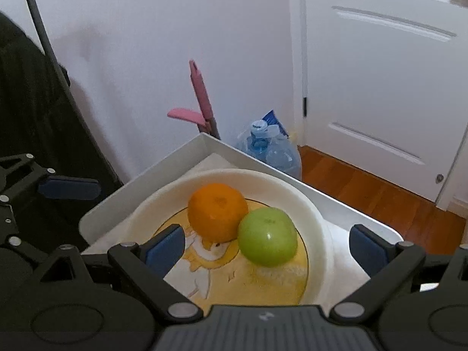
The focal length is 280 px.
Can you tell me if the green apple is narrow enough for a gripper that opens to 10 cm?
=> Yes.
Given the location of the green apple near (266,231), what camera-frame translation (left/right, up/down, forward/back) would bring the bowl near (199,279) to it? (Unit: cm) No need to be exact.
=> Right 6 cm; up 5 cm; back 2 cm.
